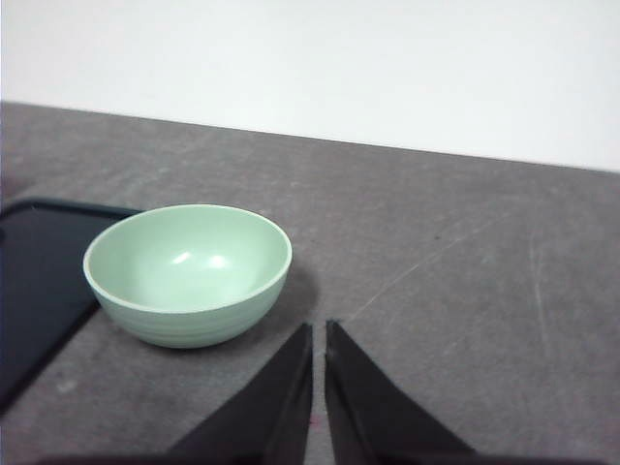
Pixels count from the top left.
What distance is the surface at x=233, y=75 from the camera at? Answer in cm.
68.6 cm

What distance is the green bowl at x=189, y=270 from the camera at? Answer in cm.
36.7 cm

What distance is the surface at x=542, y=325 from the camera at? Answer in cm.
34.9 cm

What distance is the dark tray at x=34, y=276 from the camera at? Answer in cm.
35.0 cm

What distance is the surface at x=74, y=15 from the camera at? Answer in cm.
67.2 cm

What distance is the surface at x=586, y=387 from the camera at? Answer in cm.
29.4 cm

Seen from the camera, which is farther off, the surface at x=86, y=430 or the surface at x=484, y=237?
The surface at x=484, y=237

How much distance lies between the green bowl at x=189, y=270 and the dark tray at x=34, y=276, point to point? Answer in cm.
11.9 cm

